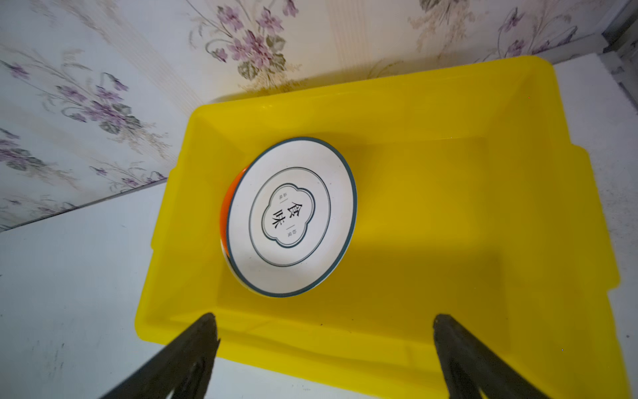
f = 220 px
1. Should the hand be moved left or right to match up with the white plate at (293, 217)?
left
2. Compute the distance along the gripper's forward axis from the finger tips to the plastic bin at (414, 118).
~0.194 meters
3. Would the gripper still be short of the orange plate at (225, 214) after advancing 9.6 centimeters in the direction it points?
yep
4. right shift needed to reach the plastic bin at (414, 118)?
yep
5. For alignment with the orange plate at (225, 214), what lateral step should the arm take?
left by 0.131 meters
